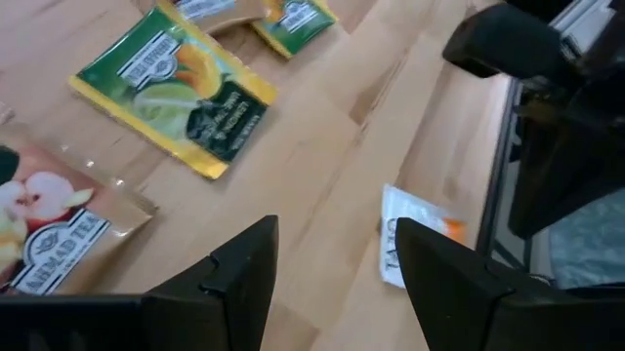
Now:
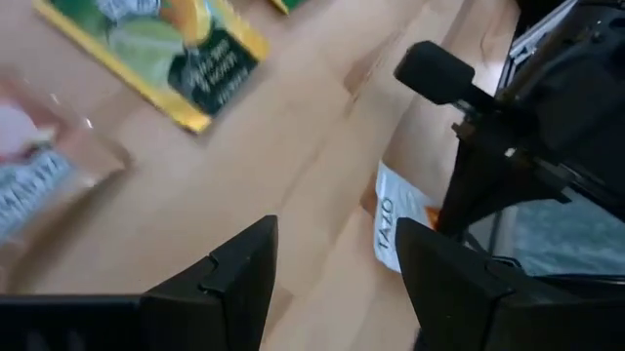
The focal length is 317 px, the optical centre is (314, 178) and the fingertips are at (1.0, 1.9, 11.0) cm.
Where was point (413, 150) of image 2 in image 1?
[428, 169]
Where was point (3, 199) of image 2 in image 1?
[47, 258]
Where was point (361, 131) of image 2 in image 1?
[374, 156]
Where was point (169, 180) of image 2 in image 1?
[192, 225]
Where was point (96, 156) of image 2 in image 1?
[126, 210]
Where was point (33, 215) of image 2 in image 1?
[72, 269]
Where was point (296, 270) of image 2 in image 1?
[320, 305]
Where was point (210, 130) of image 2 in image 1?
[227, 175]
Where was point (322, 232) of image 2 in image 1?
[342, 265]
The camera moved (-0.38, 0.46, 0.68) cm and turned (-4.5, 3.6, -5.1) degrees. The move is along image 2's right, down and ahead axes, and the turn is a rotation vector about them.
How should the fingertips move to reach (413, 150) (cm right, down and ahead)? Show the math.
Match in image 1: (428, 169)
Lens distortion: small
With the camera's turn undone = (428, 169) rotated by (4.5, -3.6, 5.1) degrees = (408, 154)
Shift in x = 408 - 413 = -5 px, too small to triangulate
Depth ≈ 24.9 cm
Right of the camera = (x - centre x) × depth / focal length = (413 - 314) × 24.9 / 317 = 7.8 cm
Down from the camera = (y - centre y) × depth / focal length = (150 - 178) × 24.9 / 317 = -2.2 cm
From the fingertips = (right, down, depth) - fingertips = (7.8, -2.2, 24.9) - (1.0, 1.9, 11.0) = (6.8, -4.1, 13.9) cm
Between the fingers? no
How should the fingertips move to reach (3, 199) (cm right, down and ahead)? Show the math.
Match in image 1: (47, 258)
Lens distortion: small, but the shift is too small to rely on once the turn is undone
Depth ≈ 10.3 cm
Right of the camera = (x - centre x) × depth / focal length = (3 - 314) × 10.3 / 317 = -10.1 cm
Down from the camera = (y - centre y) × depth / focal length = (199 - 178) × 10.3 / 317 = 0.7 cm
From the fingertips = (right, down, depth) - fingertips = (-10.1, 0.7, 10.3) - (1.0, 1.9, 11.0) = (-11.1, -1.2, -0.7) cm
Between the fingers? no
